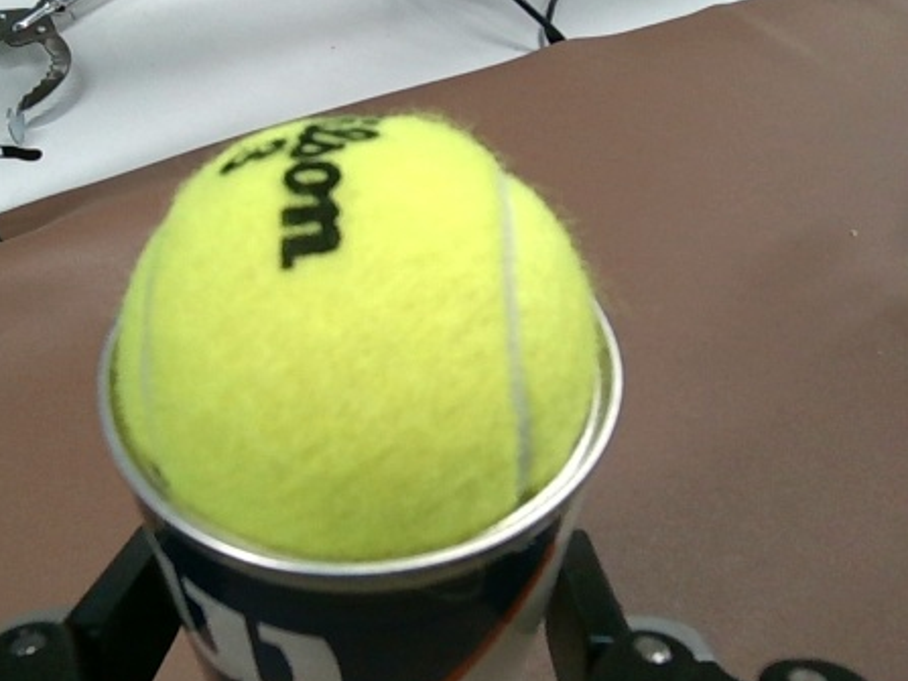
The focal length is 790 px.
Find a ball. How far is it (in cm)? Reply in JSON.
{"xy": [358, 340], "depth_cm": 8.7}
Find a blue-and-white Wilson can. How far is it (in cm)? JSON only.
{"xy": [346, 665], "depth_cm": 10.5}
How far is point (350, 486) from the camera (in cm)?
8.7
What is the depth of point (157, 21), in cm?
60.3
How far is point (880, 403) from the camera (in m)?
0.401
